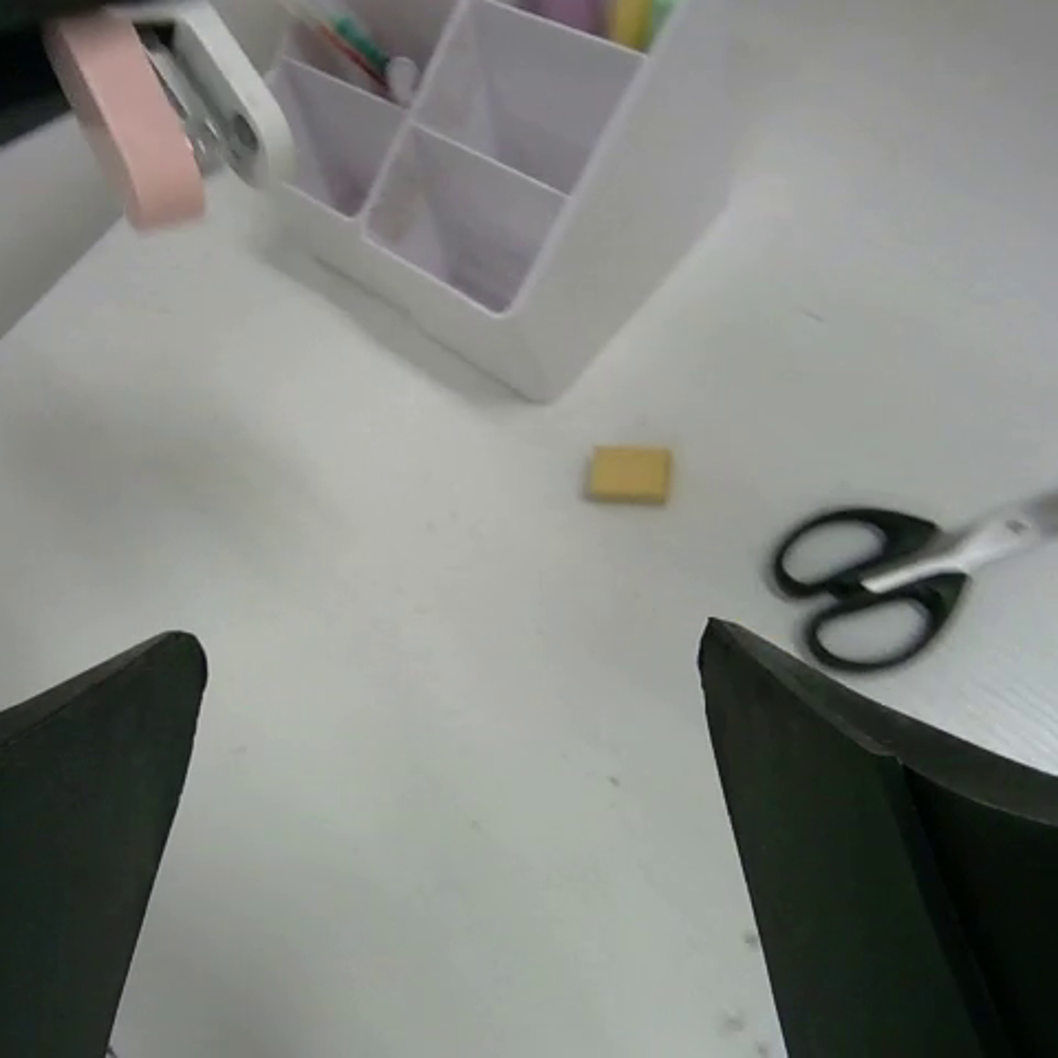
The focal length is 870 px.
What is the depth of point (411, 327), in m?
0.442
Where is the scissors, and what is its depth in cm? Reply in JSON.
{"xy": [924, 563], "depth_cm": 32.2}
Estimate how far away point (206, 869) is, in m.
0.363
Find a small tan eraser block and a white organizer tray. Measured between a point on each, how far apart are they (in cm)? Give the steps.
Small tan eraser block: at (624, 474), depth ≈ 36.3 cm
White organizer tray: at (516, 210), depth ≈ 35.7 cm
Offset in the image plane ≈ 11.7 cm
Depth offset = 36.3 - 35.7 = 0.6 cm
Distance = √(offset in the image plane² + depth offset²) = √(11.7² + 0.6²) = 11.7 cm
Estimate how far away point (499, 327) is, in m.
0.346
